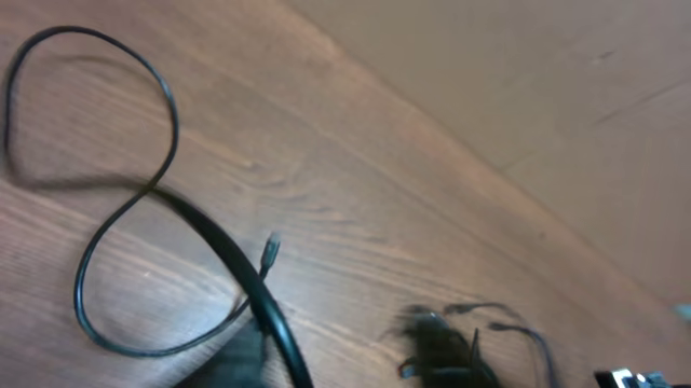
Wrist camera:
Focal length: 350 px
1. is the spot at pixel [366, 181] further away than 330 mm from cam
(yes/no)
Yes.
2. Find the distance between the spot at pixel [412, 144] and the camera. Measure in millimeters. Roughly is fine. Leave out the unit.
535
3. The spot at pixel [473, 348] or the spot at pixel [518, 212]: which one is nearer the camera?
spot at pixel [473, 348]
4. The spot at pixel [351, 53] vs the spot at pixel [335, 329], which is nearer the lens?
spot at pixel [335, 329]
5. What depth would a depth sensor at the camera report for the spot at pixel [646, 229]? Measure in millimeters. Roughly is fine. Leave out the unit.
681
6. Find the real distance, not the image one, between the spot at pixel [518, 212] and the spot at pixel [335, 329]. Measure in millimeters. Roughly is fine. Leave out the unit.
442
